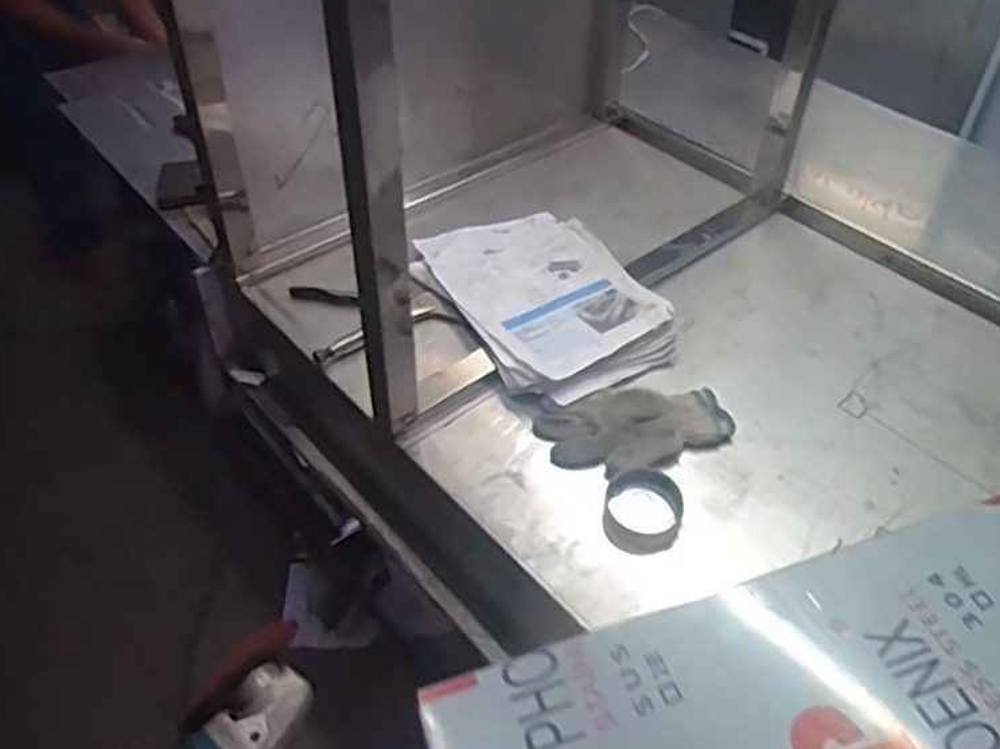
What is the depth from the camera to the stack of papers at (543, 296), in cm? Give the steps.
Edge pixels: (448, 304), (671, 306)
True span across the view ~ 29.3 cm
Span in the image = sqrt((671 - 448)**2 + (306 - 304)**2) = 223 px
Focal length ~ 830 px
Depth = focal length * true span / span in the image = 830 * 29.3 / 223 = 109.1 cm
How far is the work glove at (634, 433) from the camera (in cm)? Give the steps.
Edge pixels: (550, 457), (733, 419)
True span across the view ~ 20.6 cm
Span in the image = sqrt((733 - 550)**2 + (457 - 419)**2) = 187 px
Depth = focal length * true span / span in the image = 830 * 20.6 / 187 = 91.4 cm
